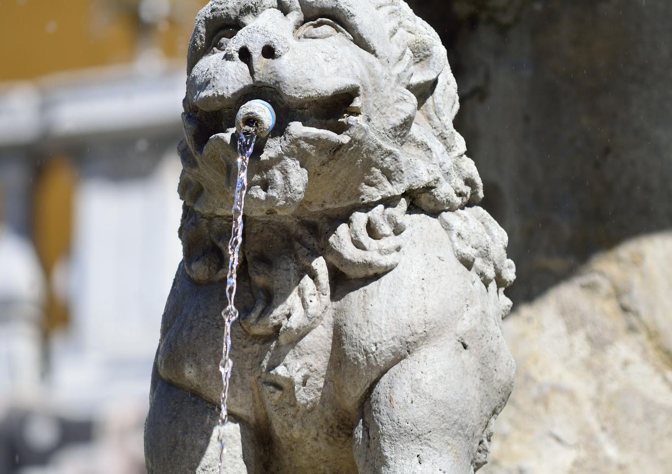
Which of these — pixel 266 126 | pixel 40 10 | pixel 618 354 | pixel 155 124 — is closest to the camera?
pixel 266 126

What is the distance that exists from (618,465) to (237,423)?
1.92 metres

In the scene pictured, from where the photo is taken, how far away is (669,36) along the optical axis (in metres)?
6.77

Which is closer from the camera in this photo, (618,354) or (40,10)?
(618,354)

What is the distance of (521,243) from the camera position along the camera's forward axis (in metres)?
6.80

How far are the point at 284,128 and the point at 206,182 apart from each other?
260 millimetres

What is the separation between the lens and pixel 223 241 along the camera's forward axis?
480 cm

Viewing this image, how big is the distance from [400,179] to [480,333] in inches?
11.0

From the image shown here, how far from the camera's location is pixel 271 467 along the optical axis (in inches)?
192

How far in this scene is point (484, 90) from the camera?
6784 millimetres

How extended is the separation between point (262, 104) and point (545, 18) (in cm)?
246

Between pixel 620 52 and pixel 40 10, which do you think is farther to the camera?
pixel 40 10

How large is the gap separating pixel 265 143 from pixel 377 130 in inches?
8.4

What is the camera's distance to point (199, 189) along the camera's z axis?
479 cm

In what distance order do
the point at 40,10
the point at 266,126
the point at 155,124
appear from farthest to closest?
the point at 40,10 → the point at 155,124 → the point at 266,126

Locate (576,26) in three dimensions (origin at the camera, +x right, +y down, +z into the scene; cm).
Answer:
(56, -49, 682)

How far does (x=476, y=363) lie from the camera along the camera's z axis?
4.65 m

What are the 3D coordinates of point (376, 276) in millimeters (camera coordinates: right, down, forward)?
(64, 62, 4617)

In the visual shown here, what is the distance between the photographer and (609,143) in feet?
22.1

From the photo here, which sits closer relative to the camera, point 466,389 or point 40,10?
point 466,389

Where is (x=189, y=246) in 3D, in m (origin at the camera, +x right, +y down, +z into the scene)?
(-0.24, 0.02, 4.88)

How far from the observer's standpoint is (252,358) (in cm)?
470

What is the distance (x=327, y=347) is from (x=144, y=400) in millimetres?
7485
